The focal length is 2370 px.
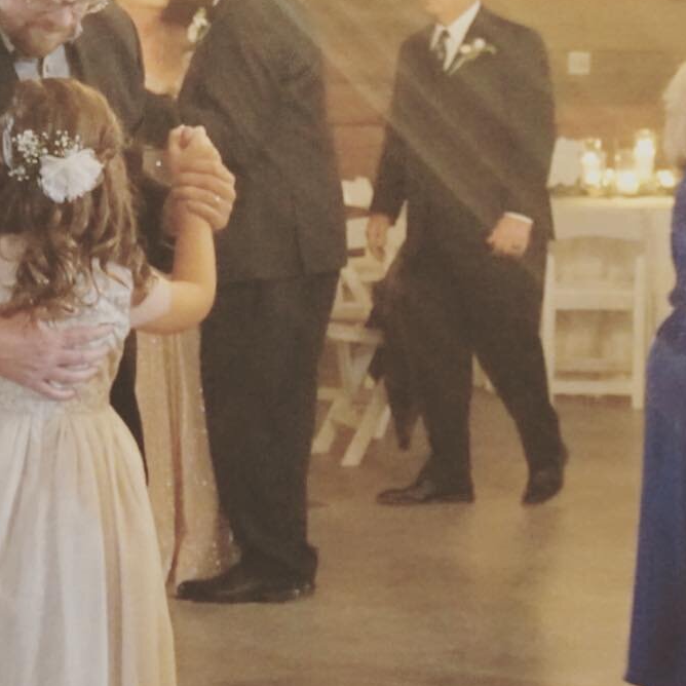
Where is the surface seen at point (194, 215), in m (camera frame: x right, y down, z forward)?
(-0.19, -0.16, 3.05)

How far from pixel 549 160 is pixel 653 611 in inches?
121

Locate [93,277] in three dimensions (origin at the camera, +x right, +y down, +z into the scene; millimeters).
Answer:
(-302, -79, 2873)

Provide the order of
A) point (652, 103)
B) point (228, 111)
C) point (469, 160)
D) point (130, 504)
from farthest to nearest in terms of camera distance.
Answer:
point (652, 103) > point (469, 160) > point (228, 111) > point (130, 504)

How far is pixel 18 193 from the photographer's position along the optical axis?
2.83m

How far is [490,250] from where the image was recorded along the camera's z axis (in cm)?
733

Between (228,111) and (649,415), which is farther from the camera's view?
(228,111)

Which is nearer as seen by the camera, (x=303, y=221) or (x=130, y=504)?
(x=130, y=504)

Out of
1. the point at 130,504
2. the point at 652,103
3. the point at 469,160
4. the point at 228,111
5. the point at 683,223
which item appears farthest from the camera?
the point at 652,103

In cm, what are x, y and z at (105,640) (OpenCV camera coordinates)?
(-28, 36, 283)

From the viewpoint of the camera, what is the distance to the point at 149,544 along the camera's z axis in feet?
9.55

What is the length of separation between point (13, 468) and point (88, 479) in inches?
3.6

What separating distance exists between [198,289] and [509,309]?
14.4 feet

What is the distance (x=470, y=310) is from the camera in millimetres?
7394

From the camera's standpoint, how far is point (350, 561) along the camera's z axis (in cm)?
634

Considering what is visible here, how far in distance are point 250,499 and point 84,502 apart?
10.0 feet

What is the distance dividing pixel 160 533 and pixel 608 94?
672 cm

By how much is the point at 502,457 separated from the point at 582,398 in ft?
5.49

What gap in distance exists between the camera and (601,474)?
7830 mm

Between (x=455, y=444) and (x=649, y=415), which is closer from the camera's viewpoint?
(x=649, y=415)

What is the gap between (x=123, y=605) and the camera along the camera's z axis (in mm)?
2857

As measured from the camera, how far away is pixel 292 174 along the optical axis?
5812 millimetres

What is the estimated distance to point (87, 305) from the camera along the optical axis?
2868 mm
